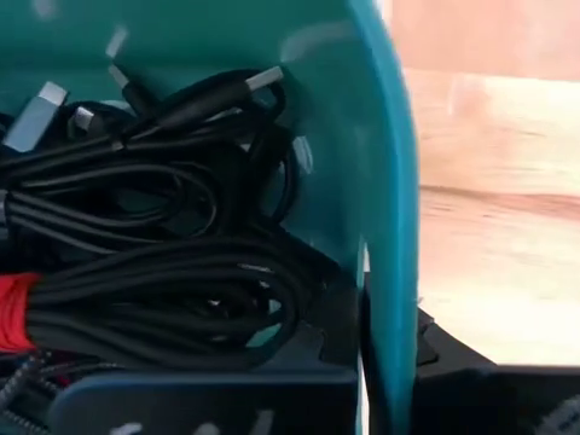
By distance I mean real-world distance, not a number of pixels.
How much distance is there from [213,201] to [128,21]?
0.068 meters

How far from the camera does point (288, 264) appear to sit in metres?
0.131

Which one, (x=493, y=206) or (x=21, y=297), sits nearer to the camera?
(x=21, y=297)

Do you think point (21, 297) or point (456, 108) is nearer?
point (21, 297)

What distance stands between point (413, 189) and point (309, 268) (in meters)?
0.070

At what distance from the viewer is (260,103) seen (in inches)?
5.76

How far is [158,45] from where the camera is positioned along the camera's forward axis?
5.82 inches

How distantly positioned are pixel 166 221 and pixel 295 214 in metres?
0.049

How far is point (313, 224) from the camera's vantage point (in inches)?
6.15

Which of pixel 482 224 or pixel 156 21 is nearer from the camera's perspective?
pixel 156 21

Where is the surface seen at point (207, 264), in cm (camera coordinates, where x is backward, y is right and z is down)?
(-13.2, -2.7, 1.5)

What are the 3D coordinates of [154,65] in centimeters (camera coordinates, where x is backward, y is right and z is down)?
(-15.6, -5.2, -5.9)

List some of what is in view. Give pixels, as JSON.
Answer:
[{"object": "thin black USB-C cables", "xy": [167, 181]}]

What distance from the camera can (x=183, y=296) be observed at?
13.5 centimetres

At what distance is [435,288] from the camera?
16.7cm

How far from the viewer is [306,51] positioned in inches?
4.75

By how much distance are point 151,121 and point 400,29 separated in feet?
0.328

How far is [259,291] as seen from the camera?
0.434ft
